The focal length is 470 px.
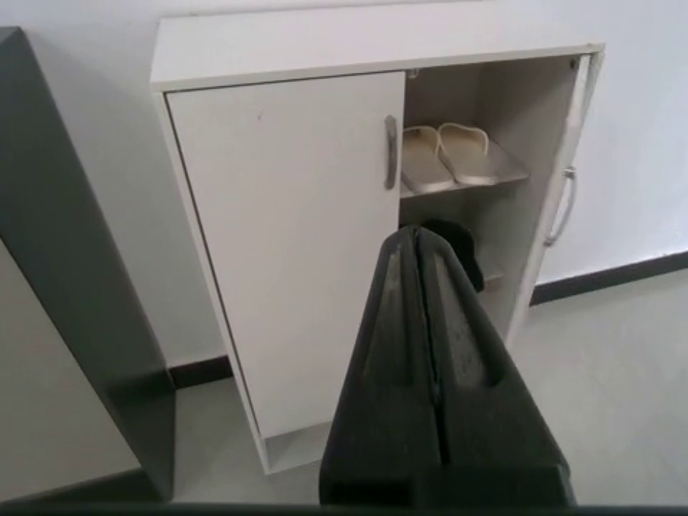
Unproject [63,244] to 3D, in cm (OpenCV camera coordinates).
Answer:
(-33.9, -1.6, 60.2)

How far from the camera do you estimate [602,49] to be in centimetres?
50.6

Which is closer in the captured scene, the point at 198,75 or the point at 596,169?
the point at 198,75

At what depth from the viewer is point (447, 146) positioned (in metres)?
0.696

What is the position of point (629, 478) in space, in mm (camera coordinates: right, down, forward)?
(551, 424, 871)

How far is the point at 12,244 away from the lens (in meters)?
0.482

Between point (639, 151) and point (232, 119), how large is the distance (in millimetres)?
933

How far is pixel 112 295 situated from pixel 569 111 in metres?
0.689

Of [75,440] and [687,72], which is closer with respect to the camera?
[75,440]

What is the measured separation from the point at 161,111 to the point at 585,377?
3.245 feet

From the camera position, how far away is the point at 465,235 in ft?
2.699

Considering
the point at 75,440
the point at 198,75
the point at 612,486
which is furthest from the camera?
the point at 612,486

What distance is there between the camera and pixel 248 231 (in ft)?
1.762

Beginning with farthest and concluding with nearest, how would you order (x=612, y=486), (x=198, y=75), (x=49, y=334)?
(x=612, y=486), (x=49, y=334), (x=198, y=75)

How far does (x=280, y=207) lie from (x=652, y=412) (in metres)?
0.930

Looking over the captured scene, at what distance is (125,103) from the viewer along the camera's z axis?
67.8 centimetres

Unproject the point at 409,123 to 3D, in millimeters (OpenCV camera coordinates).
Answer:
(109, -222, 787)

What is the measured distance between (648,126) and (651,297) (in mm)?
448

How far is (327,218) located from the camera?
1.825ft

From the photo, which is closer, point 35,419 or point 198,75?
point 198,75

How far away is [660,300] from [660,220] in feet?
0.676

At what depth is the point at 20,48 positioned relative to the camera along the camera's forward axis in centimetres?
58.3

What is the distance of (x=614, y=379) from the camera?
3.323ft
